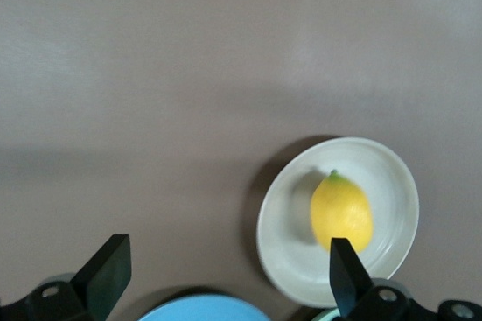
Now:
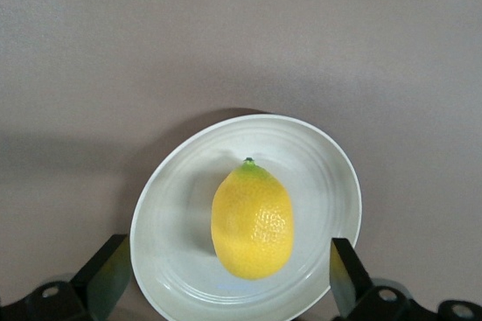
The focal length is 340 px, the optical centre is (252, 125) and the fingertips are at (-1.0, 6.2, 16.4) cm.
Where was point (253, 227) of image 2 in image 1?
[345, 217]
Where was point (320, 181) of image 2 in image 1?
[384, 183]
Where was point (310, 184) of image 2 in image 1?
[377, 186]
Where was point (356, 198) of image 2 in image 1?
[413, 195]
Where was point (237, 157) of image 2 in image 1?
[323, 170]
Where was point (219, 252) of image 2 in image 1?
[321, 238]
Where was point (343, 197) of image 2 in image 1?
[402, 194]
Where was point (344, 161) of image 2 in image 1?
[401, 167]
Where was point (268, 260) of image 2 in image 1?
[357, 241]
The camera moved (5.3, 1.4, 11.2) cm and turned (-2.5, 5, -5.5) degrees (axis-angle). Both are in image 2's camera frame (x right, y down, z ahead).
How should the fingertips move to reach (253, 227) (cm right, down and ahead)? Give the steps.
Match in image 1: (345, 217)
Lens distortion: small
With the camera's turn undone = (345, 217) rotated by (2.5, -5, 5.5) degrees = (305, 207)
Shift in x = 305 - 253 = 52 px
Pixels from centre = 305 - 252 = 53 px
Depth = (focal length * move right - pixels from centre * move ahead) / shift = (340 * 5.3 - 53 * 11.2) / 52 = (1802 - 593.6) / 52 = 1208.4 / 52 = 23.2 cm
Right of the camera = (x - centre x) * depth / focal length = (253 - 252) * 23.2 / 340 = 0.1 cm
Down from the camera = (y - centre y) * depth / focal length = (227 - 125) * 23.2 / 340 = 7.0 cm
From the fingertips = (right, down, depth) - fingertips = (0.1, 7.0, 23.2) - (-1.0, 6.2, 16.4) = (1.1, 0.8, 6.8) cm
Would closing now pinch that exact spot? no
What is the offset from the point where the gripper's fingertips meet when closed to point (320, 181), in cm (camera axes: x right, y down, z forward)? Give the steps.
Match in image 1: (384, 183)
Lens distortion: small
With the camera's turn undone = (384, 183) rotated by (2.5, -5, 5.5) degrees = (345, 177)
Shift in x = 345 - 320 = 25 px
Pixels from centre = 345 - 252 = 93 px
Depth = (focal length * move right - pixels from centre * move ahead) / shift = (340 * 5.3 - 93 * 11.2) / 25 = (1802 - 1041.6) / 25 = 760.4 / 25 = 30.4 cm
Right of the camera = (x - centre x) * depth / focal length = (320 - 252) * 30.4 / 340 = 6.1 cm
Down from the camera = (y - centre y) * depth / focal length = (181 - 125) * 30.4 / 340 = 5.0 cm
From the fingertips = (right, down, depth) - fingertips = (6.1, 5.0, 30.4) - (-1.0, 6.2, 16.4) = (7.1, -1.2, 14.0) cm
Would closing now pinch that exact spot? no
